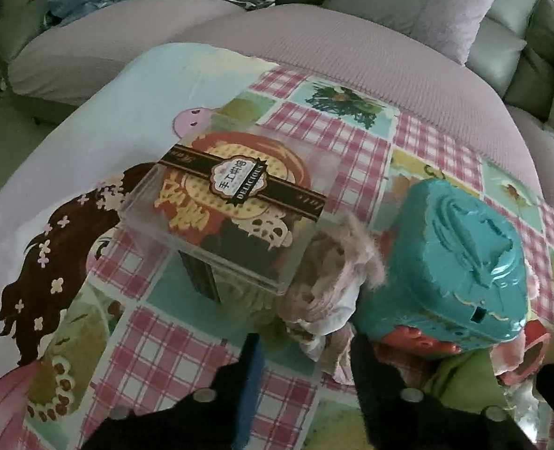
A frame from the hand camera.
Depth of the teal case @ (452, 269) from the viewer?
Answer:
10.4 cm
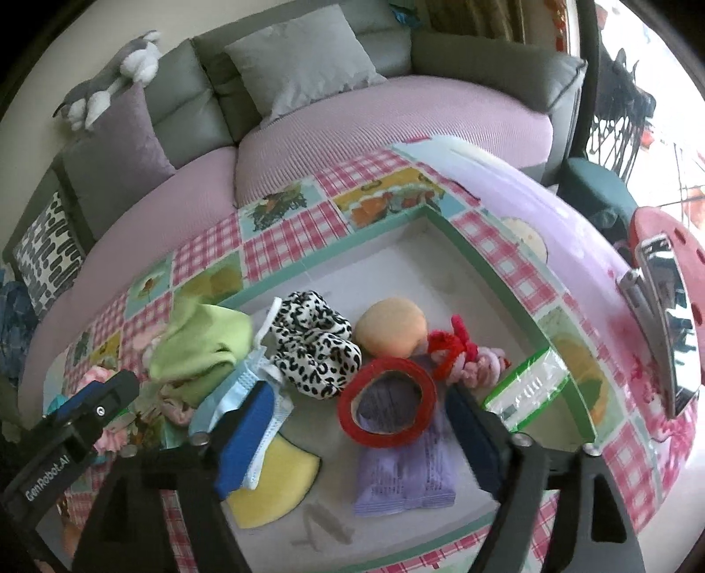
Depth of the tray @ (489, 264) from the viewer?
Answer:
17.9 cm
